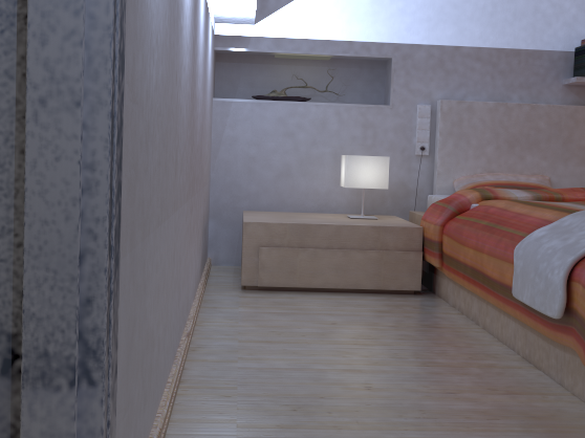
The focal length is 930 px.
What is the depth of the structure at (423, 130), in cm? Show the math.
Opposite edges: (424, 104), (422, 156)
True size ~ 30.1 cm
Size in the image = sqrt((424 - 422)**2 + (156 - 104)**2) = 52 px
Depth = focal length * true size / size in the image = 930 * 30.1 / 52 = 538.3 cm
